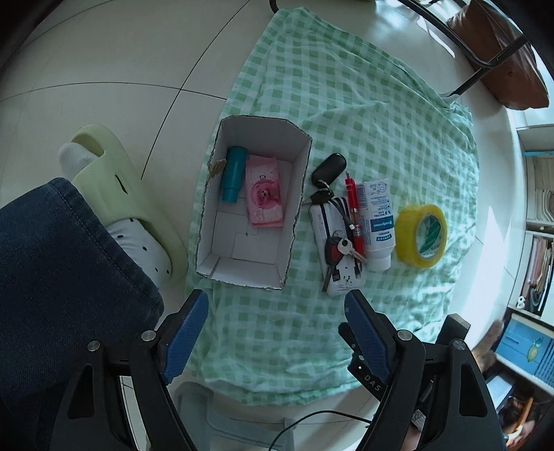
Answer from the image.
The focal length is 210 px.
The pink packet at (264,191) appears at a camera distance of 27.6cm.
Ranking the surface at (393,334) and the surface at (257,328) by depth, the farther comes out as the surface at (257,328).
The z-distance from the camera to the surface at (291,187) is 26.0cm.
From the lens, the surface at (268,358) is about 32.1cm away.
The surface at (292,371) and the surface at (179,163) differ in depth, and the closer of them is the surface at (179,163).
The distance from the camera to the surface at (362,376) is 17.1cm.
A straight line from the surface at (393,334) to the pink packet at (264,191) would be 23.4cm long.
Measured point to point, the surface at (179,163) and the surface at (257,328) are 27.9cm apart.
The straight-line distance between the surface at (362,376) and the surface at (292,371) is 19.7cm.
